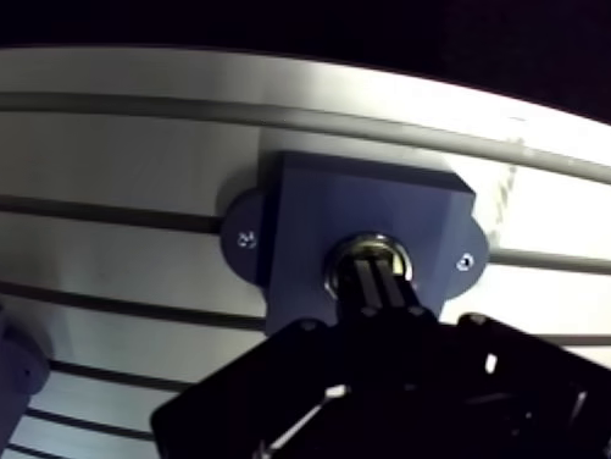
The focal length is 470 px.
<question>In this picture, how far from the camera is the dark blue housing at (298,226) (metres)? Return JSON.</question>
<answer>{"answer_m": 0.176}</answer>
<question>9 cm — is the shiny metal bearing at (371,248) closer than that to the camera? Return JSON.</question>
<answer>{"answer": false}</answer>
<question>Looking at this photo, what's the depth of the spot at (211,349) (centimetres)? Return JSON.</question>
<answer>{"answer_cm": 23.0}</answer>
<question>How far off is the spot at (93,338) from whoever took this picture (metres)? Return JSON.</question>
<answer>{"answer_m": 0.226}</answer>
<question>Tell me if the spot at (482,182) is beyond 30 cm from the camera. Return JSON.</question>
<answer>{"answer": false}</answer>
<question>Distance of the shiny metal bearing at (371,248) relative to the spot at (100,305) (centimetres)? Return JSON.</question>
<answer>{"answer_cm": 14.0}</answer>
